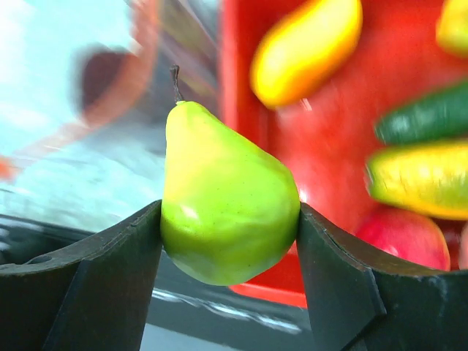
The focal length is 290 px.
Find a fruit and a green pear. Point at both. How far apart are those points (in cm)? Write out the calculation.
Fruit: pixel (304, 47), depth ≈ 24.4 cm
Green pear: pixel (229, 210), depth ≈ 11.5 cm
Gap in the image plane ≈ 13.6 cm
Depth gap = 24.4 − 11.5 = 12.9 cm
Total distance = √(gap in the image plane² + depth gap²) = √(13.6² + 12.9²) = 18.7 cm
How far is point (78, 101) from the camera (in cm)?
42.8
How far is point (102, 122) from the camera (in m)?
0.416
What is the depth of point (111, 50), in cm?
39.4
